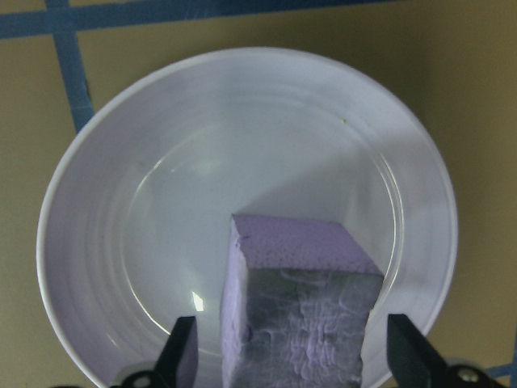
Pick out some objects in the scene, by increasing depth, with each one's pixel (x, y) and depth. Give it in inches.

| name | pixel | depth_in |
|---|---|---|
| purple foam block | [299, 296] | 5.8 |
| white bowl | [133, 229] | 7.4 |

